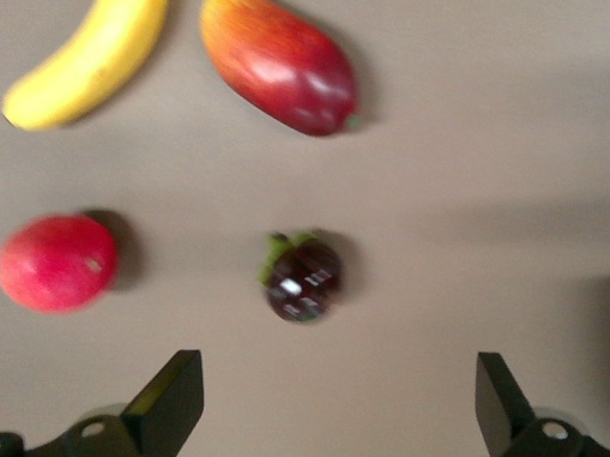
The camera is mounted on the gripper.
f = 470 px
If the camera pans left, will the apple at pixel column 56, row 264 drift toward the middle of the frame?
Yes
As the camera sees it, are both 'the gripper isn't right of the banana' and 'the banana isn't left of the gripper' true?
No
